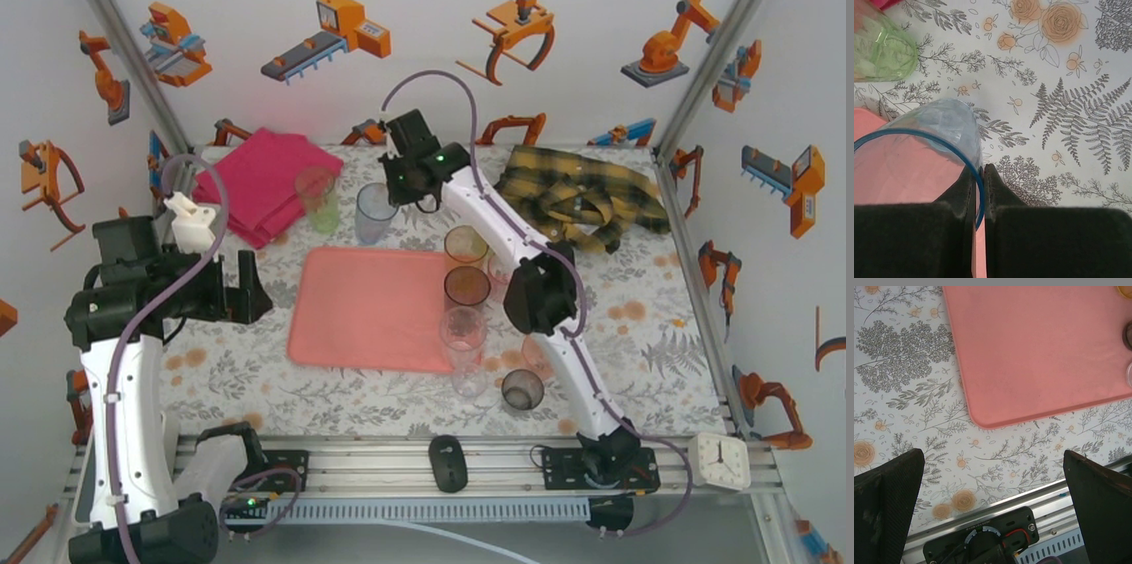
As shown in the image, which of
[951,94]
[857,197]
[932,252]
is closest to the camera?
[932,252]

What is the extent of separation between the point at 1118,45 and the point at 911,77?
226 millimetres

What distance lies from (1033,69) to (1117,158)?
0.13 meters

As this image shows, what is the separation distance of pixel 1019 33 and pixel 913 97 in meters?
0.14

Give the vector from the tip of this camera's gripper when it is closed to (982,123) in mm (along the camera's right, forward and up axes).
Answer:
(-5, 112, 36)

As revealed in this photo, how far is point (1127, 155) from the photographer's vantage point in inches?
9.58

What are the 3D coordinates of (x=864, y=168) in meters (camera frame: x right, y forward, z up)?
(-0.079, 0.136, -0.018)

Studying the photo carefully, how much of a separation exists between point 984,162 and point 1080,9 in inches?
7.43

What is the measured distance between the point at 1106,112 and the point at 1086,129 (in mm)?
26

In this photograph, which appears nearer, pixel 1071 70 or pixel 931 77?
pixel 1071 70

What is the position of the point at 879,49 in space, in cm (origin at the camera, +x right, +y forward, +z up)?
(-9.7, 19.0, 7.6)

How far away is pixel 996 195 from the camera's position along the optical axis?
89 millimetres

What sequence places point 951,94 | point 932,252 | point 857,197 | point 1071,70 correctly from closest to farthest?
point 932,252 → point 857,197 → point 1071,70 → point 951,94

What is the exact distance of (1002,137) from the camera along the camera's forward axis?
0.853ft

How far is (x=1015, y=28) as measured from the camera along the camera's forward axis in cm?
24.0

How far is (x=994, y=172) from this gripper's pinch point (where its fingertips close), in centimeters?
2.7

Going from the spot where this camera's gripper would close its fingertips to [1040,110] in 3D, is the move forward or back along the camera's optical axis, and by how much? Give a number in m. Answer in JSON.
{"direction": "forward", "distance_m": 0.101}

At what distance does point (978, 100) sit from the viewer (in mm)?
258

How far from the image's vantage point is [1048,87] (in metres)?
0.24

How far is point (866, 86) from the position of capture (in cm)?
27.6

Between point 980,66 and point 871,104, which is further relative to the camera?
point 871,104

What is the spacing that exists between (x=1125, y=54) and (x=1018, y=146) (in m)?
0.14

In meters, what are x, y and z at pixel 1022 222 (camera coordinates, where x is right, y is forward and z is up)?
(0.004, 0.034, -0.012)

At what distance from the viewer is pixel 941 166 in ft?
0.59

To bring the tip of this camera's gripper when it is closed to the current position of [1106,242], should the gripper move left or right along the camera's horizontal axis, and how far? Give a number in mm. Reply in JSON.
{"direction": "right", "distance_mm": 23}

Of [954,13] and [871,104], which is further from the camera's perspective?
[871,104]

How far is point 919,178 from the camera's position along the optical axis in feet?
0.55
